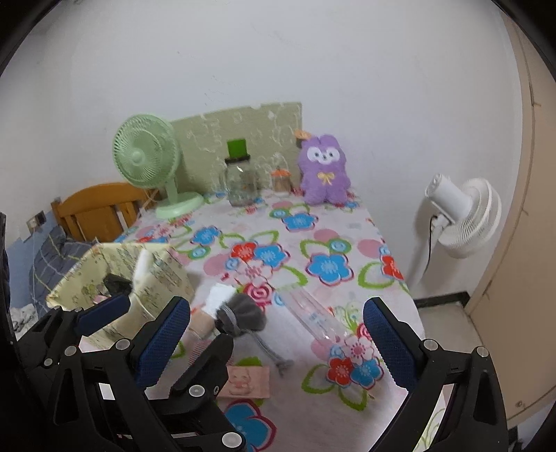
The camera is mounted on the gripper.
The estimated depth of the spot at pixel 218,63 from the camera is 491 millimeters.
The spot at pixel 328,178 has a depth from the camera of 540 millimeters.
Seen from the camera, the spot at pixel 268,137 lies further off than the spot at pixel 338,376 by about 431 millimeters.
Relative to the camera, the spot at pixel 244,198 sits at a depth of 590 millimeters.
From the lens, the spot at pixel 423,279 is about 894 millimeters away.
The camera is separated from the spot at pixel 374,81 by 482 millimeters.
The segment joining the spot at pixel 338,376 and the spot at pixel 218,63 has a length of 806 millimeters.
